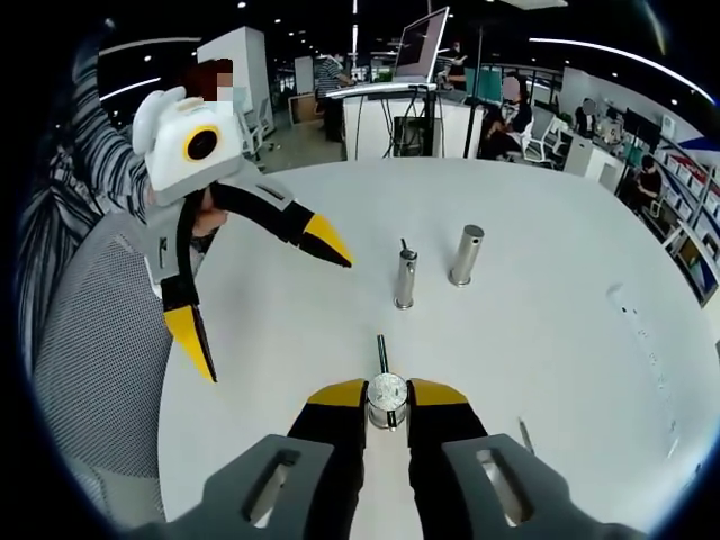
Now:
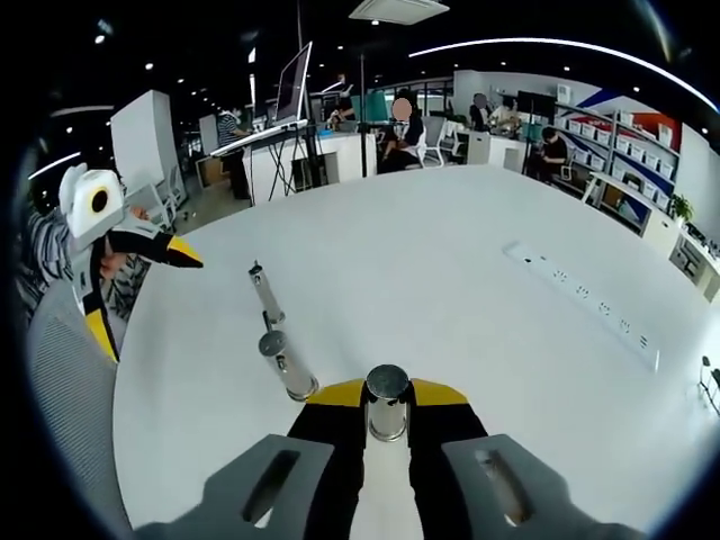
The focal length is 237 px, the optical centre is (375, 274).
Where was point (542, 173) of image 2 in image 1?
[634, 201]
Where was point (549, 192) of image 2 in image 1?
[644, 235]
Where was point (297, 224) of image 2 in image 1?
[421, 194]
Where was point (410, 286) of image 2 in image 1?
[534, 305]
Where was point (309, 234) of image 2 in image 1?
[436, 211]
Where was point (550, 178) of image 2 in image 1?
[640, 210]
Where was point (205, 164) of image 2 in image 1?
[298, 102]
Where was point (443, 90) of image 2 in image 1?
[551, 83]
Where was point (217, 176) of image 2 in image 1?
[310, 115]
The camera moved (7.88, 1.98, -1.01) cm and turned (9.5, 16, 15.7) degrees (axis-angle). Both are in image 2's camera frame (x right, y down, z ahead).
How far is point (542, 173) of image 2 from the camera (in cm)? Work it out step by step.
Same point in image 1: (634, 201)
Lens distortion: too large to triangulate
Depth: about 280.1 cm
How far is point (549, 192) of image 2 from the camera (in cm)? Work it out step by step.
Same point in image 1: (644, 235)
Lens distortion: too large to triangulate
Depth: about 59.2 cm
